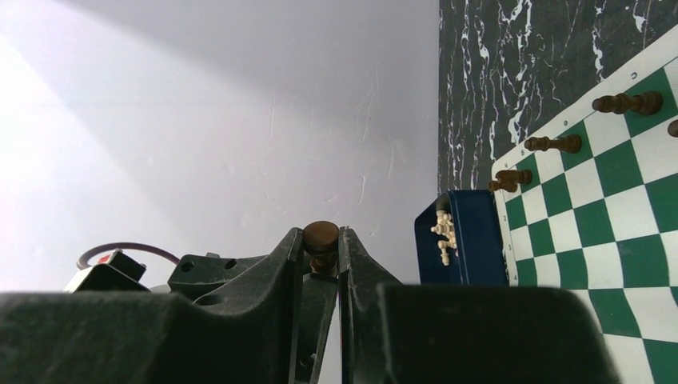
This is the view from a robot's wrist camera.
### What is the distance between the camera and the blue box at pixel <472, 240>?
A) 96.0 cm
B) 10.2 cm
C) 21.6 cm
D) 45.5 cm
D

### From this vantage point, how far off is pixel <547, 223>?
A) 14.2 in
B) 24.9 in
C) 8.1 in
A

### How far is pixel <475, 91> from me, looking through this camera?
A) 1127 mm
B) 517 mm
B

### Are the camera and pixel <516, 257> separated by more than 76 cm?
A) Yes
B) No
B

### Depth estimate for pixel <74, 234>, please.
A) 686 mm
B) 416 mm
A

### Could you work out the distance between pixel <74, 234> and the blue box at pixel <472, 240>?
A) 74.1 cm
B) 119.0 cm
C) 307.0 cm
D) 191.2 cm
A

